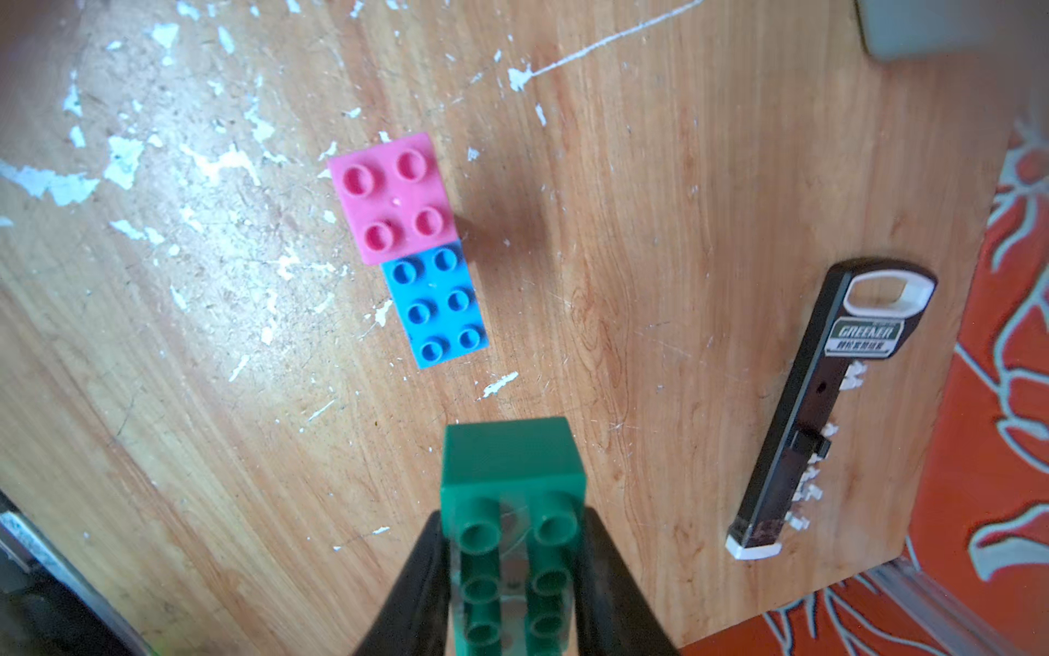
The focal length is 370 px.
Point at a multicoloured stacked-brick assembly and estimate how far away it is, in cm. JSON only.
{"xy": [388, 179], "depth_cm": 11.2}
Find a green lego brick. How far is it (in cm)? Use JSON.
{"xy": [511, 479], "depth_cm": 7.0}
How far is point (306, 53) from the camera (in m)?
0.175
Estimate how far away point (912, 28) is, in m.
0.196
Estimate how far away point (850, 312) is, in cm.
27.8
